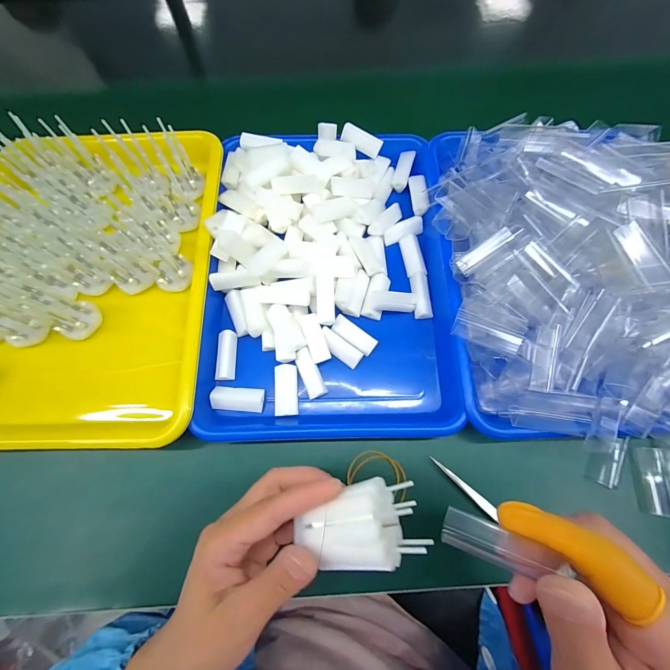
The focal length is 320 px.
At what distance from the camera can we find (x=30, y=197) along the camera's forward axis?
324 millimetres

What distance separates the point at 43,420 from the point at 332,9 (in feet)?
6.214

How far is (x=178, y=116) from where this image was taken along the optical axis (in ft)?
3.819

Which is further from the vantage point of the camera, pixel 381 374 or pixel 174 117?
pixel 174 117

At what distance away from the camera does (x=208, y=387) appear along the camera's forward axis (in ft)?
0.942

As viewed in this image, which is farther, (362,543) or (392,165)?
(392,165)

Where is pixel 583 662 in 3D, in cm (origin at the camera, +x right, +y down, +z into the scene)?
(9.9, 13.1, 12.7)

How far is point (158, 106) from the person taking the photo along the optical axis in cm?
109.5

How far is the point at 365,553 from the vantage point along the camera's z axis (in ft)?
0.556

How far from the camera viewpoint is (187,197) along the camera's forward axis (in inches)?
13.61

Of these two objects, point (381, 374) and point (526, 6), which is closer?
point (381, 374)

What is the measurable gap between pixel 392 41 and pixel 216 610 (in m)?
2.117

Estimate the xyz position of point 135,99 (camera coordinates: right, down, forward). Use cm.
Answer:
(-66.5, -78.3, 106.1)

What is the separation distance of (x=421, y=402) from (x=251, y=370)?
0.535 feet

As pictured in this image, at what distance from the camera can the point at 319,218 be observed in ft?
1.069

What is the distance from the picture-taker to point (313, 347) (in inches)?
11.47

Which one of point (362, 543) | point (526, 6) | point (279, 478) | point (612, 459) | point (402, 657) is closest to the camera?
point (362, 543)

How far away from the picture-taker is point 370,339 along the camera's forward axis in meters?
0.308

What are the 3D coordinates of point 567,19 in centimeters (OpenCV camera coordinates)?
(118.6, -161.4, 162.7)

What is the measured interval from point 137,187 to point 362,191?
0.771 ft

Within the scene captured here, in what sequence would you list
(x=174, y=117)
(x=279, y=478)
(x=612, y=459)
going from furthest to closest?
1. (x=174, y=117)
2. (x=612, y=459)
3. (x=279, y=478)

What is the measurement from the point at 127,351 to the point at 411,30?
6.557ft
